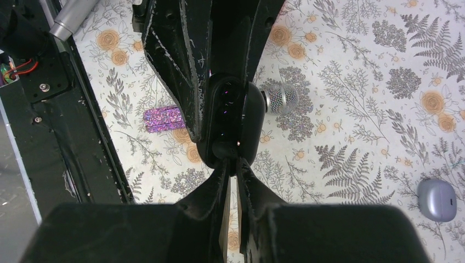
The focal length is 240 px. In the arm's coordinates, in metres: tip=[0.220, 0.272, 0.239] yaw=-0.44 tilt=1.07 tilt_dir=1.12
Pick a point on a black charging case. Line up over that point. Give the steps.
Black charging case: pixel (232, 117)
Spot straight below the gripper: (232, 174)
Offset right in the picture ≈ 0.000 m
Offset up in the picture ≈ 0.029 m
Picture right, in the arm's axes = (cos(yaw), sin(yaw)) = (cos(-0.44), sin(-0.44)) = (0.905, -0.426)
Picture up, in the arm's axes = (-sin(yaw), cos(yaw)) = (0.426, 0.905)
Move = offset right · picture right + offset up · picture up = 0.000 · (0.905, -0.426) + 0.029 · (0.426, 0.905) = (0.012, 0.026) m
Goal = tip + move = (0.220, 0.272) + (0.012, 0.026) = (0.232, 0.298) m
Length of the move = √(0.012² + 0.026²) = 0.029 m
Lined up before moving (within 0.02 m)? 0.029 ≥ 0.02, so no
